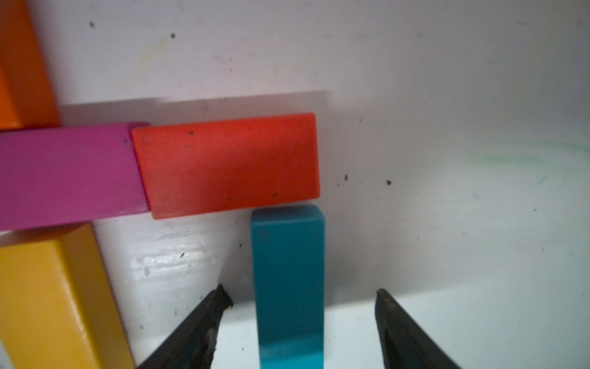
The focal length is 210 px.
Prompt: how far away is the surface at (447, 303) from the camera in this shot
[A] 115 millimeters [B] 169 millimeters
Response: A

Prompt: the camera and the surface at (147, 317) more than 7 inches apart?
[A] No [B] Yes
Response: A

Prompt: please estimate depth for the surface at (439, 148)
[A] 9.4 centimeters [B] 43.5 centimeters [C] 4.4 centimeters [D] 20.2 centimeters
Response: A

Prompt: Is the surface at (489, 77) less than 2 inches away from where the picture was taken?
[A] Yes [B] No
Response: B

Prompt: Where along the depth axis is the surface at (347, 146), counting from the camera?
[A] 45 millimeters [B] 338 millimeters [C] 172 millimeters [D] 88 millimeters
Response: D

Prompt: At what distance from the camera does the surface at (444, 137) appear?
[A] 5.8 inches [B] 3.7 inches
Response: B

